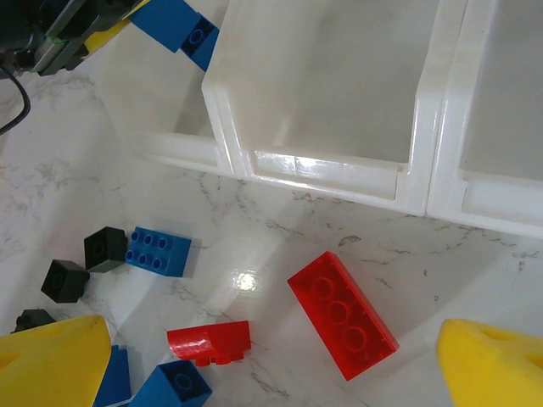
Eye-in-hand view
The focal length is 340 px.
In this photo, the way the marble must go, left or right, to reach the blue block located at (157, 252) is right.
Pushing the blue brick located at (114, 390) to the marble moves it, in depth from the camera, farther
The blue brick located at (114, 390) is the target; the vertical direction the blue block located at (157, 252) needs to travel in the image is down.
On the horizontal axis of the image, the gripper is positioned relative to the blue brick located at (114, 390) on the right.
